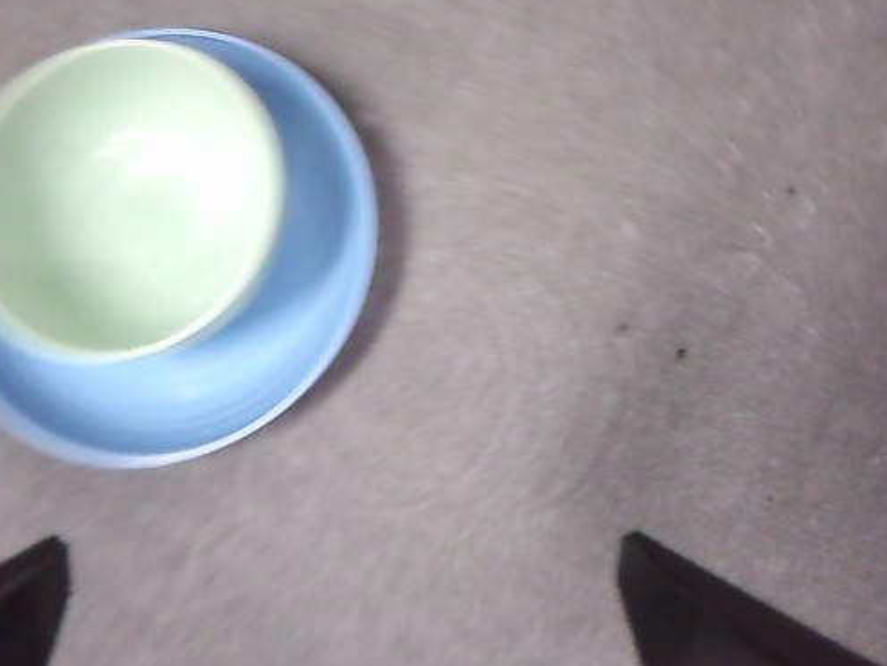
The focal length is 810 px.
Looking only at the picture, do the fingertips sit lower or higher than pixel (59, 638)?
higher
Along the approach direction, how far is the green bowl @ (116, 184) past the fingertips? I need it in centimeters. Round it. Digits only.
27
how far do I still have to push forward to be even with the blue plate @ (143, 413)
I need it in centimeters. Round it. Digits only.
22
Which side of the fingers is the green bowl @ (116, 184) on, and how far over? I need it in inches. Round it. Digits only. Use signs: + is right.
-4
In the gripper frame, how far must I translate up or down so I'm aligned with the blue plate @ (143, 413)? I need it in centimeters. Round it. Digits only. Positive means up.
-7
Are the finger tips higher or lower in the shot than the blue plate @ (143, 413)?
lower
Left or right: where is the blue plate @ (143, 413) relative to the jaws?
left
